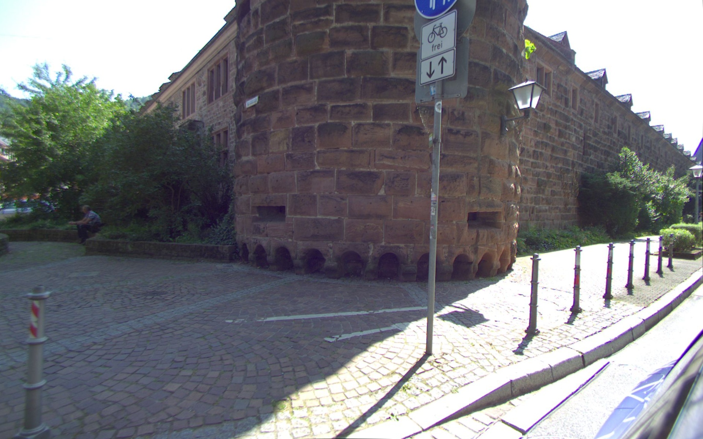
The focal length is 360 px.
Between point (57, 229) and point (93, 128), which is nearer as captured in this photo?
point (57, 229)

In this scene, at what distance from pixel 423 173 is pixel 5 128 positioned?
59.1 feet

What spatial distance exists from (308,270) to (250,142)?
3.00 metres

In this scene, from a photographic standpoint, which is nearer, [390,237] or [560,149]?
[390,237]

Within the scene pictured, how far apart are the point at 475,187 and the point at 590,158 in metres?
18.8

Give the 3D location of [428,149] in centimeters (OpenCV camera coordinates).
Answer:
(148, -116, 664)

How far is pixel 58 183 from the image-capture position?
14.8m

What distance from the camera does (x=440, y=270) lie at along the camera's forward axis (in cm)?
682

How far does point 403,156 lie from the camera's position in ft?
21.6

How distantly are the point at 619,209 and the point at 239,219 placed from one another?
2096 centimetres

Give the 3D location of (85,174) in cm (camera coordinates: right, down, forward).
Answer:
(-1053, -158, 1462)

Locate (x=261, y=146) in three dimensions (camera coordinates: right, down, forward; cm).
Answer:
(-177, -138, 758)

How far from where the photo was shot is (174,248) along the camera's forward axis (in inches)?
342

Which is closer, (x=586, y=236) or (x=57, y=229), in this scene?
(x=57, y=229)

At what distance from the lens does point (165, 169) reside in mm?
9393

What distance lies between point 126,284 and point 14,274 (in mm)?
2525

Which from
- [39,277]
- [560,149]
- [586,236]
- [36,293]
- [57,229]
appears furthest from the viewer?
[560,149]

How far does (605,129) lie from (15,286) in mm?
28438

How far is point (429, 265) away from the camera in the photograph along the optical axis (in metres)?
7.21

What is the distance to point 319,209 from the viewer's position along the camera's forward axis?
6.85m

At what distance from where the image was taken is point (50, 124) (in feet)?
50.0

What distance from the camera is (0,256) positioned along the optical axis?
8945 mm

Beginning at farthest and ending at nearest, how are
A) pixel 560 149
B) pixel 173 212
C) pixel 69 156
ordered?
pixel 560 149
pixel 69 156
pixel 173 212
